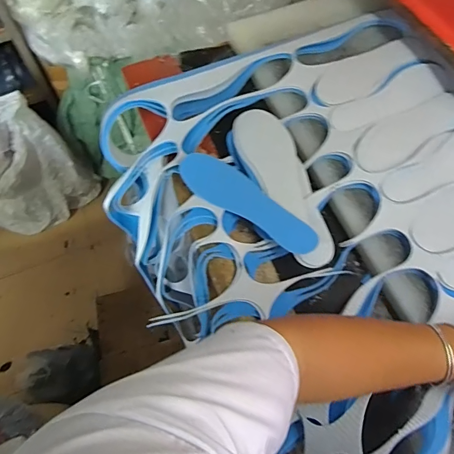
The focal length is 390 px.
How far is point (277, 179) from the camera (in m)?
0.639
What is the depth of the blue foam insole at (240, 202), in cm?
62.3
